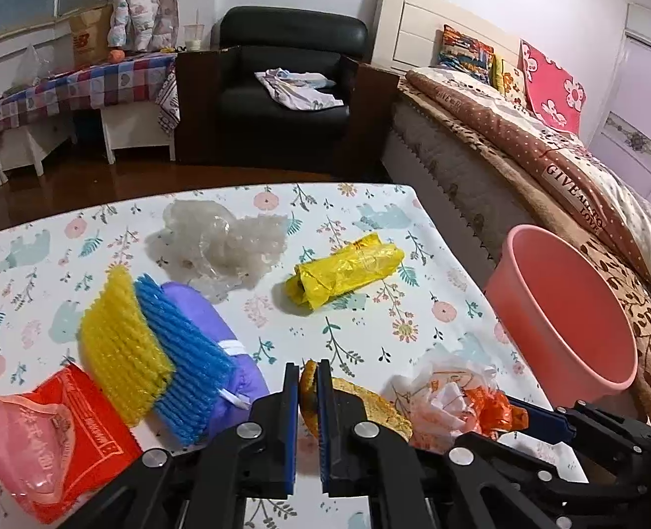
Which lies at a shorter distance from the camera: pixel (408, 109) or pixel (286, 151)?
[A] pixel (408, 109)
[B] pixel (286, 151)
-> A
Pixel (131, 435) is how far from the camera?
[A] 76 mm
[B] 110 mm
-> B
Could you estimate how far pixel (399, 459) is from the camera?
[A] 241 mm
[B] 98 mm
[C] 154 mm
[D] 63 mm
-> D
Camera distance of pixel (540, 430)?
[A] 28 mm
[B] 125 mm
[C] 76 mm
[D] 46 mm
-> B
